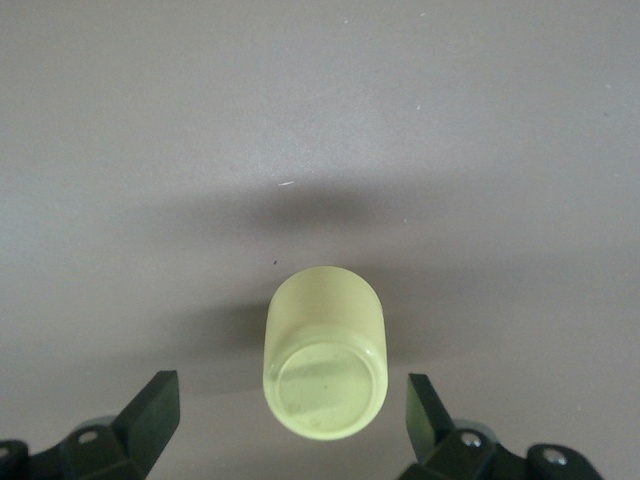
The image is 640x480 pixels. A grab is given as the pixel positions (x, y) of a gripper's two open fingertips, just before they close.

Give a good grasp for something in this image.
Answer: [[245, 350], [401, 351]]

